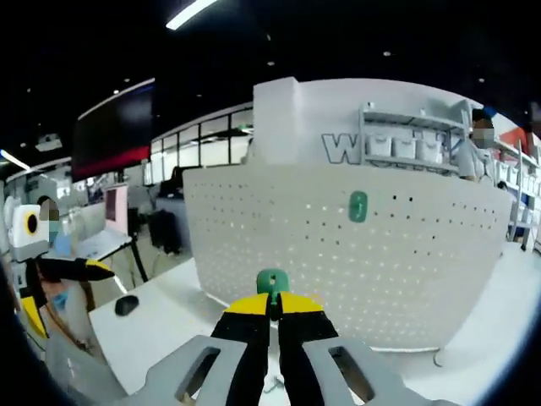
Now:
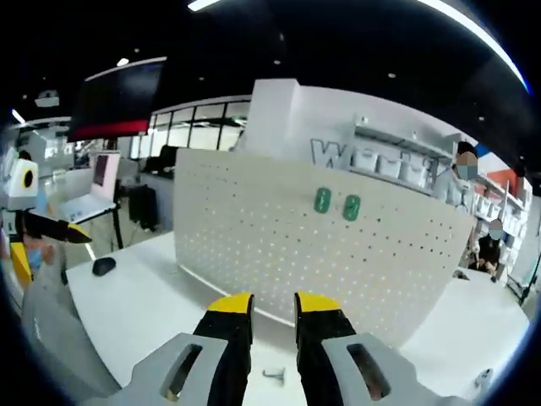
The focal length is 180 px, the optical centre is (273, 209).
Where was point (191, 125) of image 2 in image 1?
[199, 142]
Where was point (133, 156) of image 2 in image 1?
[146, 182]
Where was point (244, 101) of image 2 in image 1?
[247, 108]
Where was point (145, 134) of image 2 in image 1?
[149, 161]
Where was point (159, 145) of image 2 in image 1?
[170, 168]
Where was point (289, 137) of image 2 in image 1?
[299, 137]
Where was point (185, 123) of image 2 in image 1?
[193, 142]
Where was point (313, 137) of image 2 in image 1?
[323, 132]
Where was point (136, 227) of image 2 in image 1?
[160, 252]
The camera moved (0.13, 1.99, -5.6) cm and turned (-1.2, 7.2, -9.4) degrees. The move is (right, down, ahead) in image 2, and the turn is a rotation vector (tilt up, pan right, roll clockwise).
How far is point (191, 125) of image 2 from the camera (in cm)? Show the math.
Same point in image 1: (199, 142)
Lens distortion: too large to triangulate
Depth ≈ 396.2 cm
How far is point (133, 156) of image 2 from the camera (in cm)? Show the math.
Same point in image 1: (146, 182)
Lens distortion: too large to triangulate
Depth ≈ 384.9 cm
